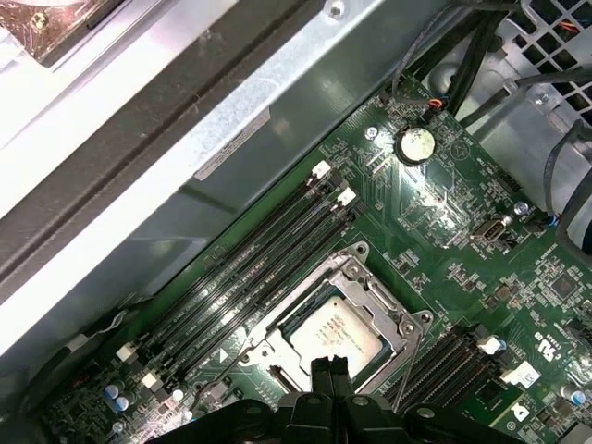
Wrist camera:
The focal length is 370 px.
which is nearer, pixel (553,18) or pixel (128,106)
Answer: pixel (128,106)
